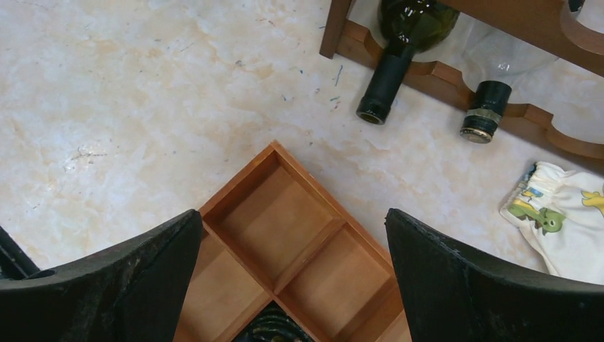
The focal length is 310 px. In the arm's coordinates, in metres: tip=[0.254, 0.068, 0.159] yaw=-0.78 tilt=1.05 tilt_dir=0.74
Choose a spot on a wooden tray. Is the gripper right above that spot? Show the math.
Wooden tray: at (290, 253)
Going straight down, the gripper lands at: (282, 221)
Gap right in the picture ≈ 0.007 m
Gap up in the picture ≈ -0.028 m
Picture right, in the arm's axes = (cos(yaw), sin(yaw)) = (cos(-0.78), sin(-0.78)) = (0.711, -0.703)
Picture up, in the arm's axes = (-sin(yaw), cos(yaw)) = (0.703, 0.711)
Move = gap right * picture right + gap up * picture up = 0.007 * (0.711, -0.703) + (-0.028) * (0.703, 0.711) = (-0.015, -0.025) m
Goal = tip + move = (0.254, 0.068) + (-0.015, -0.025) = (0.239, 0.043) m
Distance to move = sqrt((-0.015)^2 + (-0.025)^2) = 0.029 m
Lined up (within 0.02 m)? 0.029 >= 0.02, so no
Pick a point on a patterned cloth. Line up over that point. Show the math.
Patterned cloth: at (554, 206)
Going straight down, the gripper lands at: (282, 221)
Gap right in the picture ≈ 0.257 m
Gap up in the picture ≈ 0.015 m
Picture right, in the arm's axes = (cos(yaw), sin(yaw)) = (cos(-0.78), sin(-0.78)) = (0.711, -0.703)
Picture up, in the arm's axes = (-sin(yaw), cos(yaw)) = (0.703, 0.711)
Move = gap right * picture right + gap up * picture up = 0.257 * (0.711, -0.703) + 0.015 * (0.703, 0.711) = (0.193, -0.170) m
Goal = tip + move = (0.254, 0.068) + (0.193, -0.170) = (0.447, -0.102) m
Distance to move = sqrt(0.193^2 + (-0.170)^2) = 0.257 m
Lined up before the move (within 0.02 m)? 0.257 >= 0.02, so no
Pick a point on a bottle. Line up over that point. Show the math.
Bottle: at (418, 21)
Going straight down, the gripper lands at: (282, 221)
Gap right in the picture ≈ 0.116 m
Gap up in the picture ≈ 0.175 m
Picture right, in the arm's axes = (cos(yaw), sin(yaw)) = (cos(-0.78), sin(-0.78)) = (0.711, -0.703)
Picture up, in the arm's axes = (-sin(yaw), cos(yaw)) = (0.703, 0.711)
Move = gap right * picture right + gap up * picture up = 0.116 * (0.711, -0.703) + 0.175 * (0.703, 0.711) = (0.206, 0.043) m
Goal = tip + move = (0.254, 0.068) + (0.206, 0.043) = (0.460, 0.111) m
Distance to move = sqrt(0.206^2 + 0.043^2) = 0.210 m
Lined up before the move (within 0.02 m)? 0.210 >= 0.02, so no
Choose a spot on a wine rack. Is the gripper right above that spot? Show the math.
Wine rack: at (538, 21)
Going straight down, the gripper lands at: (282, 221)
Gap right in the picture ≈ 0.154 m
Gap up in the picture ≈ 0.123 m
Picture right, in the arm's axes = (cos(yaw), sin(yaw)) = (cos(-0.78), sin(-0.78)) = (0.711, -0.703)
Picture up, in the arm's axes = (-sin(yaw), cos(yaw)) = (0.703, 0.711)
Move = gap right * picture right + gap up * picture up = 0.154 * (0.711, -0.703) + 0.123 * (0.703, 0.711) = (0.196, -0.021) m
Goal = tip + move = (0.254, 0.068) + (0.196, -0.021) = (0.450, 0.047) m
Distance to move = sqrt(0.196^2 + (-0.021)^2) = 0.197 m
Lined up (within 0.02 m)? 0.197 >= 0.02, so no
